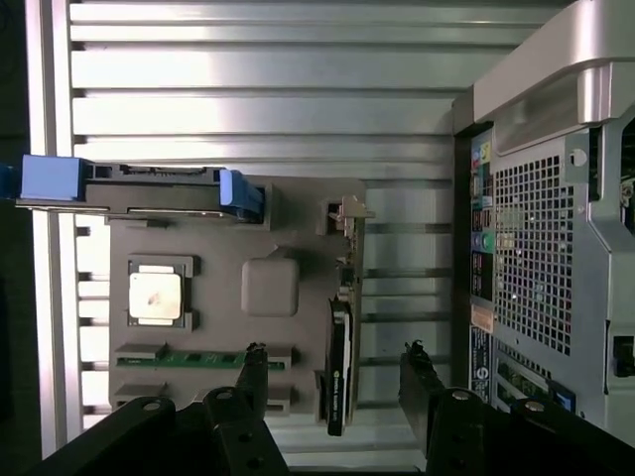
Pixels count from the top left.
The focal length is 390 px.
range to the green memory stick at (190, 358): 32 cm.
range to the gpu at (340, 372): 27 cm.
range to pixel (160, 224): 32 cm.
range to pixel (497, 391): 33 cm.
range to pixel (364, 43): 34 cm.
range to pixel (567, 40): 19 cm.
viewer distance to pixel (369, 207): 35 cm.
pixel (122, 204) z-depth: 19 cm.
